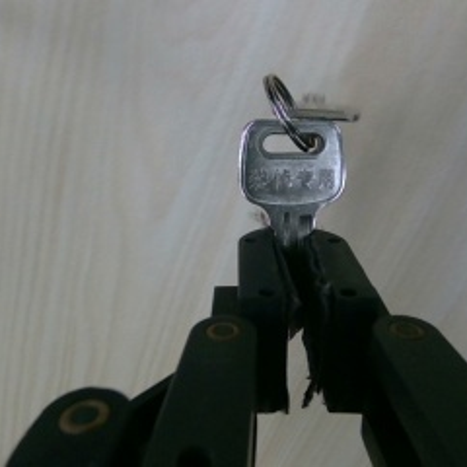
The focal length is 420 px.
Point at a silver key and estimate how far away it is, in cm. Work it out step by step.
Position in the image: (290, 179)
Opposite edges: (242, 183), (343, 183)
Span in pixels = 343 - 242 = 101 px
Physical span: about 2.1 cm
Distance = focal length * physical span / span in pixels = 420 * 2.1 / 101 = 8.7 cm
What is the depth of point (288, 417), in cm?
21.7
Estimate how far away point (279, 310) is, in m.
0.076
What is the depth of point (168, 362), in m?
0.225
